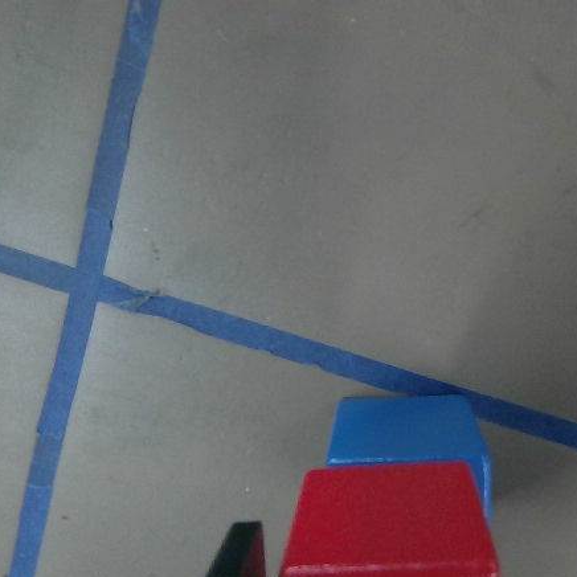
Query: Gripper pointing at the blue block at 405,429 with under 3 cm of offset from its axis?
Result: yes
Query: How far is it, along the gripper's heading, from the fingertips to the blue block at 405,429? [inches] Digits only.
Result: 1.6
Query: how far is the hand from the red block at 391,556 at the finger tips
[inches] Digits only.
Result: 0.9
